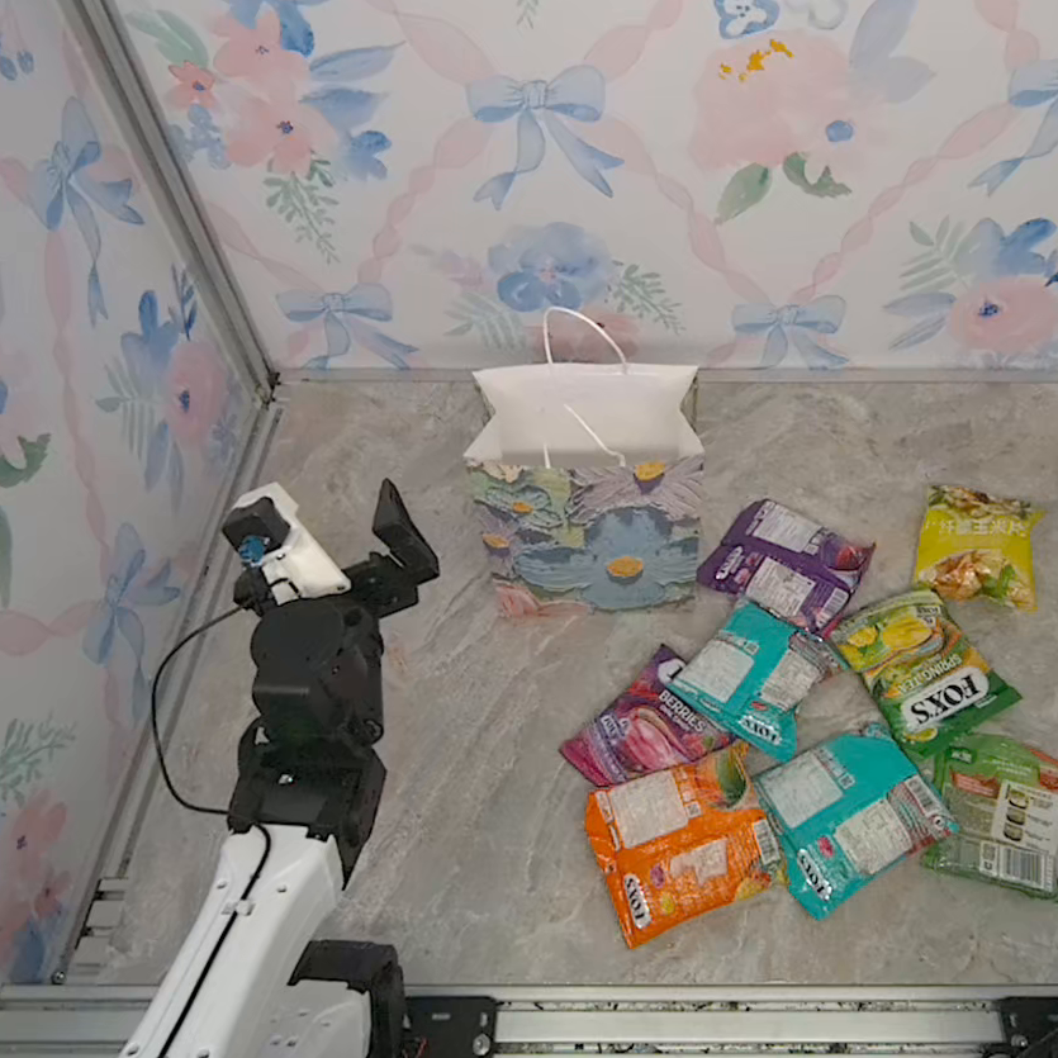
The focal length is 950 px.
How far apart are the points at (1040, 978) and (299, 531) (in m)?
0.701
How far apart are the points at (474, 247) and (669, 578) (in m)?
0.472
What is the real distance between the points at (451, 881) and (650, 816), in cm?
18.6
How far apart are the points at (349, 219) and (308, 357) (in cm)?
23.7
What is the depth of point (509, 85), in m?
0.972
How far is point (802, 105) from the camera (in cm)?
99.5
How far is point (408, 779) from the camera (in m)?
0.896
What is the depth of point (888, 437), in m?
1.175
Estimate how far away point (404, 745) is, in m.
0.918
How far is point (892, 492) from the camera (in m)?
1.118
